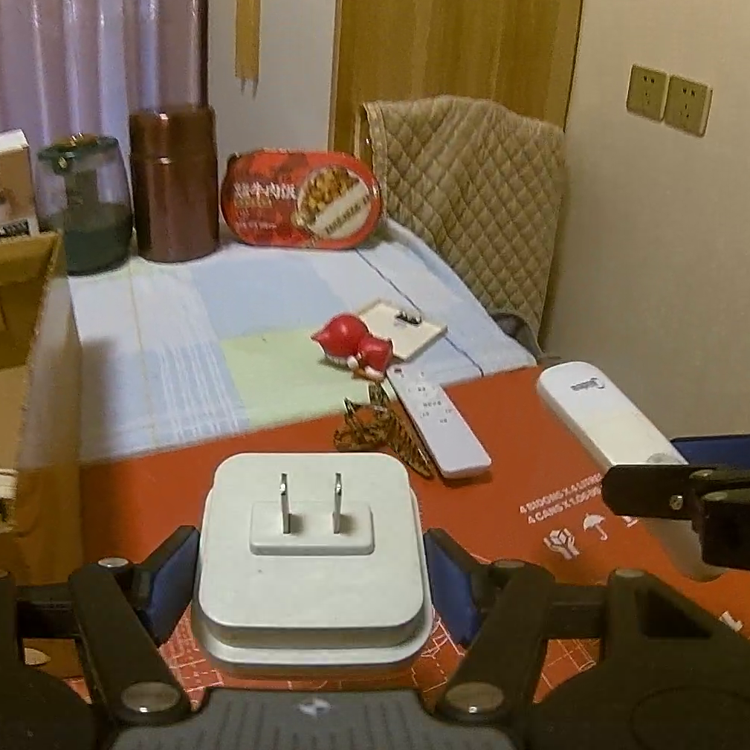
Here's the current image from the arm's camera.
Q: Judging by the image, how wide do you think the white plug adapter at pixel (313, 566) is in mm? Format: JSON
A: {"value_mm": 53}
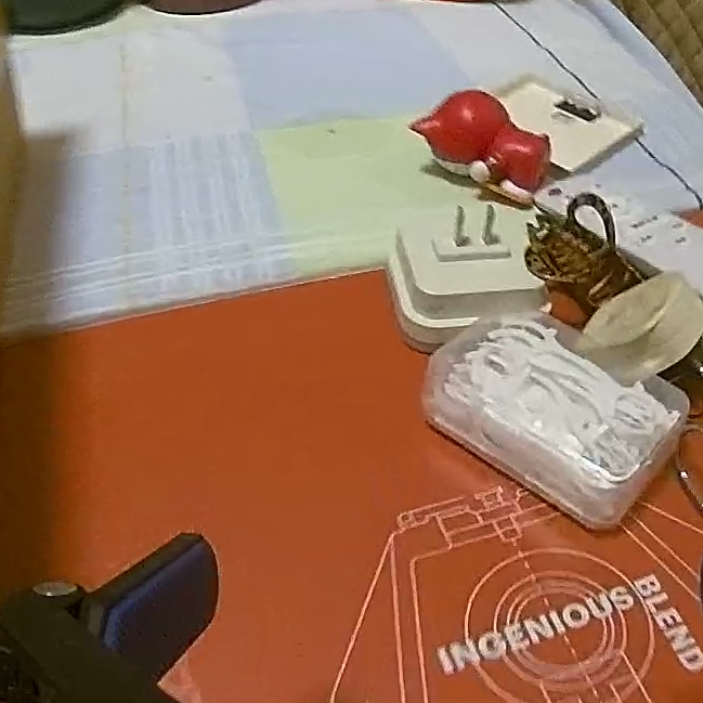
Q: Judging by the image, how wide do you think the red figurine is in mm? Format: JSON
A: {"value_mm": 40}
